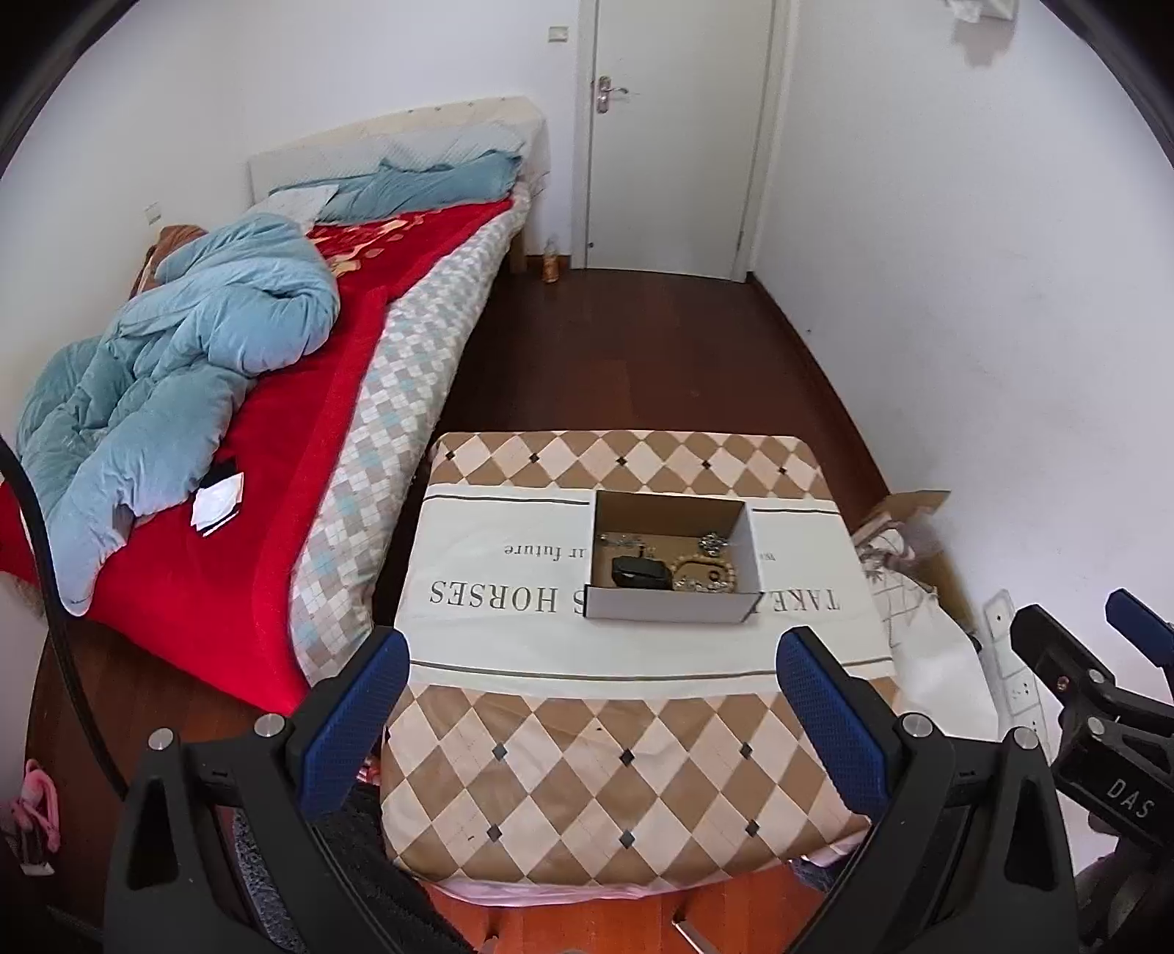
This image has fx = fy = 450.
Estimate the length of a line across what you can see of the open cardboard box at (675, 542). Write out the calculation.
True size ~ 14.0 cm
Edge pixels: (671, 621), (678, 495)
Apparent size = sqrt((678 - 671)**2 + (621 - 495)**2) = 126 px
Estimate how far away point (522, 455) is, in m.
0.62
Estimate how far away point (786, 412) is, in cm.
145.2
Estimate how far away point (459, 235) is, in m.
1.15
